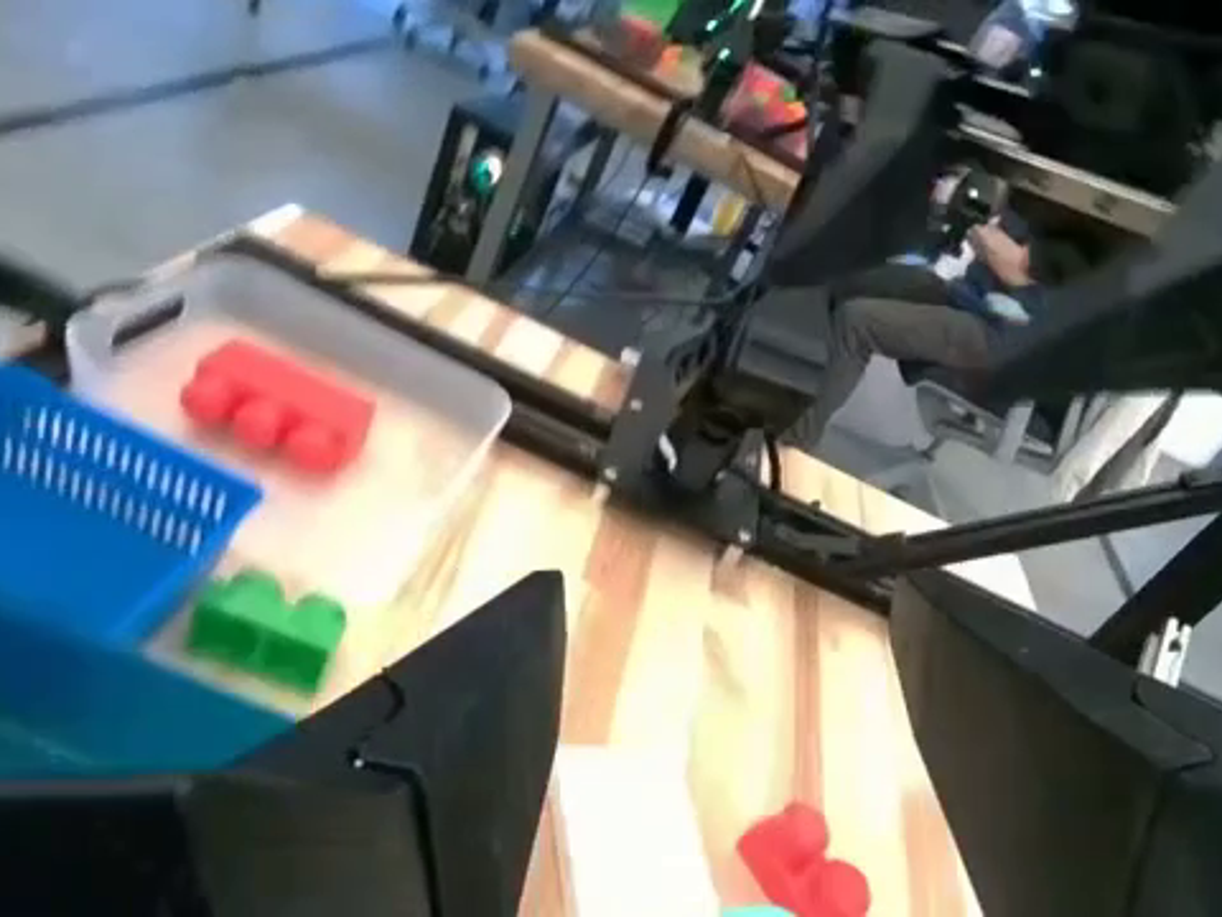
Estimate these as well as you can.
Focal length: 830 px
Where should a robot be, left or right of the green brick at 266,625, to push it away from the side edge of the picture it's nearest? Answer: left
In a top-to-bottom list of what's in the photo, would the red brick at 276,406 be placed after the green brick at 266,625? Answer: no
